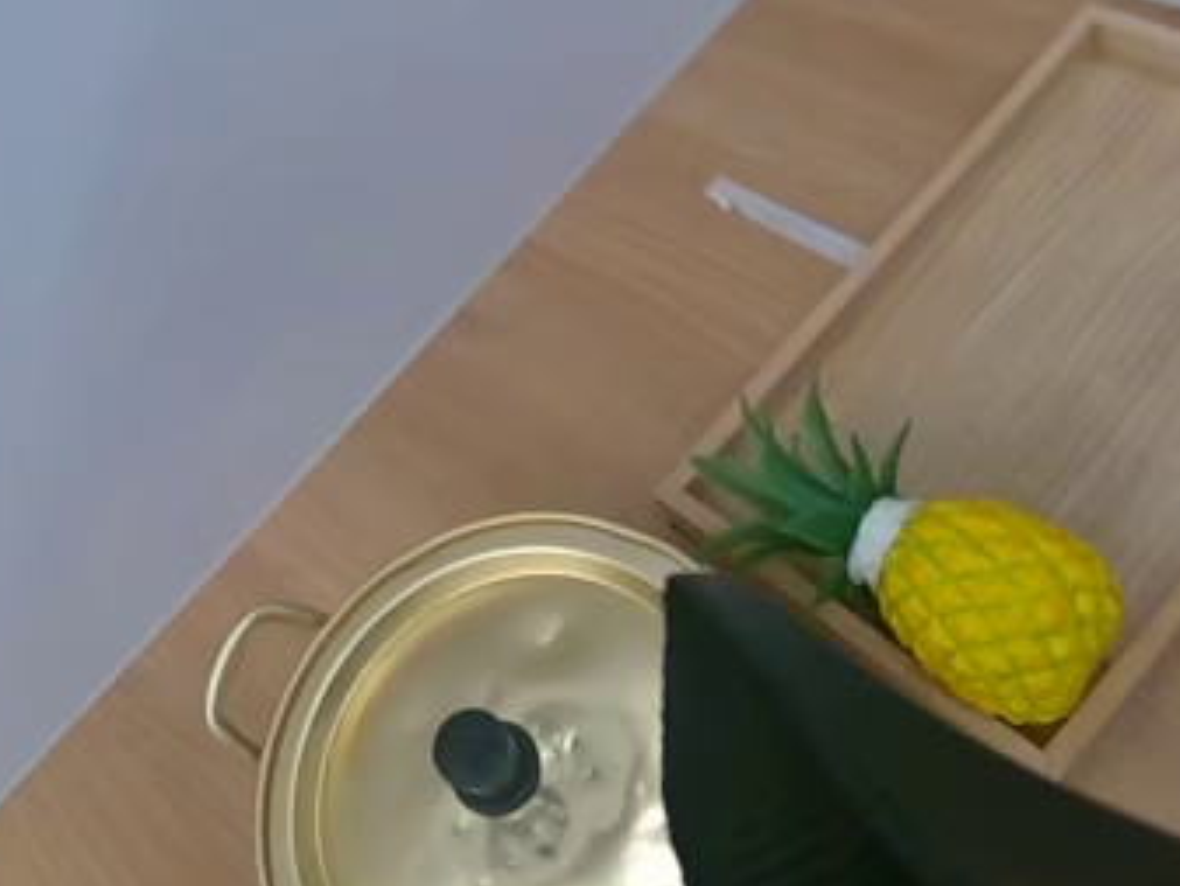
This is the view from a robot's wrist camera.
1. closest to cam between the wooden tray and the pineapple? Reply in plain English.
The nearer one is the pineapple.
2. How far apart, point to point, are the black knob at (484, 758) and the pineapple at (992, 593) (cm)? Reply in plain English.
Somewhere around 15.1 cm.
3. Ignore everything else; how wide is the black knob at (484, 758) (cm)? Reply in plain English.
Somewhere near 3.5 cm.
